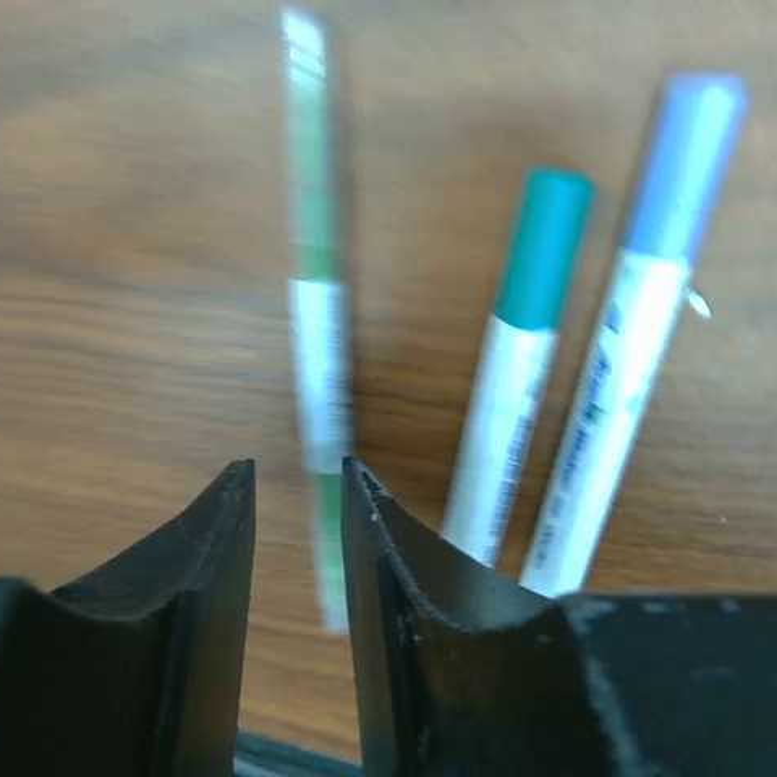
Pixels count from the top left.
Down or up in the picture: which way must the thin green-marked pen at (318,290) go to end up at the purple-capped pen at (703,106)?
up
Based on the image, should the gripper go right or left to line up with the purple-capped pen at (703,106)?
right
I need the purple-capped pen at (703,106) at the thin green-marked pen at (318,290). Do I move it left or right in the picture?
left
